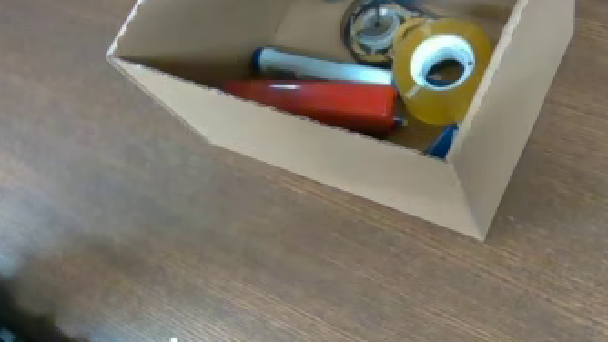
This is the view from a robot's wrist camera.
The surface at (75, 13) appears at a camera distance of 50.5 cm.
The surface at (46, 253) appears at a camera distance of 42.0 cm.
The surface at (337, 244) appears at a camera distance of 33.5 cm.
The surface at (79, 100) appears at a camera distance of 46.5 cm.
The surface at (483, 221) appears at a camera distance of 28.9 cm.
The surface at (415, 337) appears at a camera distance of 29.6 cm.
